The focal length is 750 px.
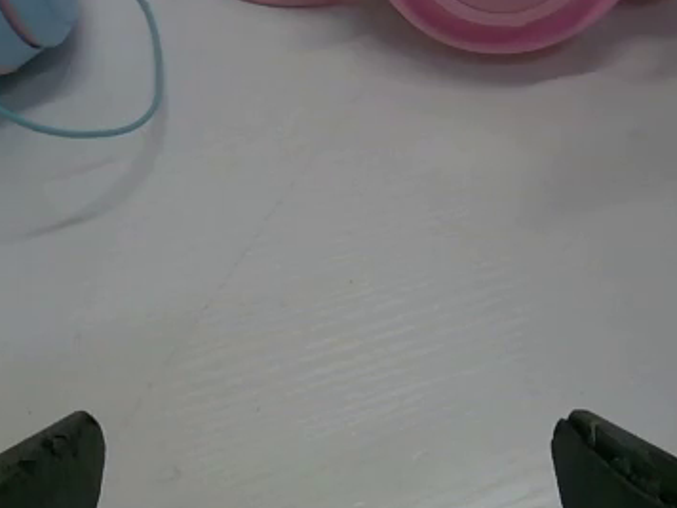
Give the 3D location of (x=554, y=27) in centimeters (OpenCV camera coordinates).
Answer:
(7.5, -7.9, 26.7)

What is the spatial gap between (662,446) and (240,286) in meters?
0.134

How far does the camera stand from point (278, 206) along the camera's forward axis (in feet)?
0.832

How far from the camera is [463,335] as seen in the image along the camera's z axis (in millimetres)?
226

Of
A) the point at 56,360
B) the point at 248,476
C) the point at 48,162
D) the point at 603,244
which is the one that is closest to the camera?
the point at 248,476

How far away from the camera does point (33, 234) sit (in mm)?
248

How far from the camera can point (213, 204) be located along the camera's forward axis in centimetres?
25.4

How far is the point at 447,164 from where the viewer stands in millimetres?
263

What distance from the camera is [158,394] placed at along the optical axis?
8.53 inches

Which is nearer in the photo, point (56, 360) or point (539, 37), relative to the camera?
point (56, 360)

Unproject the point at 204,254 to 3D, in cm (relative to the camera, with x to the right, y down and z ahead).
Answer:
(-4.3, 0.0, 24.4)

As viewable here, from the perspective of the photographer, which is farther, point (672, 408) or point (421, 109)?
point (421, 109)

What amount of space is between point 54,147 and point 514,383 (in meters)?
0.178

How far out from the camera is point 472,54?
0.960 ft

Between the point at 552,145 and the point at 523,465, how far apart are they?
0.118m

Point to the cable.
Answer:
[158, 61]

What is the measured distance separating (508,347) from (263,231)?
0.286ft

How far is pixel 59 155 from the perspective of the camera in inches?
10.52
